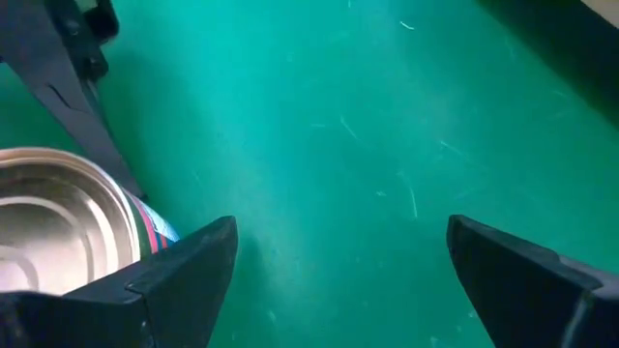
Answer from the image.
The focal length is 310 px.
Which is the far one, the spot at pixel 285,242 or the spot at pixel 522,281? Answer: spot at pixel 285,242
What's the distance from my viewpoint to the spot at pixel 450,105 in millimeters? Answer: 137
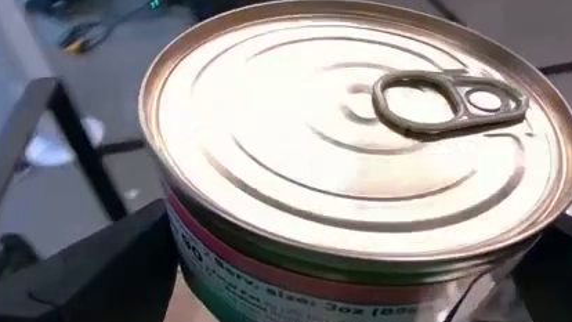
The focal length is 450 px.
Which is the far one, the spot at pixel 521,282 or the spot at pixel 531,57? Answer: spot at pixel 531,57
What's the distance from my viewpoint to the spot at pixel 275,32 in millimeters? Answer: 107
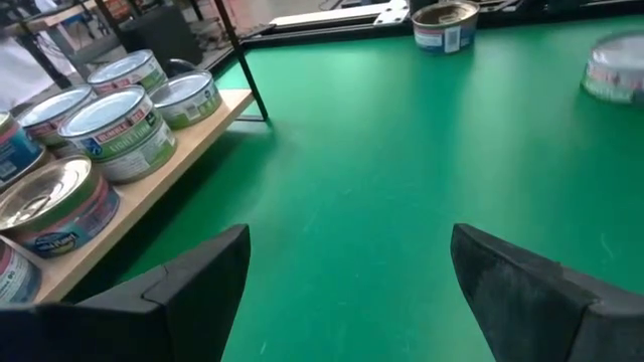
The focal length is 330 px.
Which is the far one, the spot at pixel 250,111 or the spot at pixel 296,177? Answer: spot at pixel 250,111
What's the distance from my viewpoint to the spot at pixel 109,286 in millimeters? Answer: 292
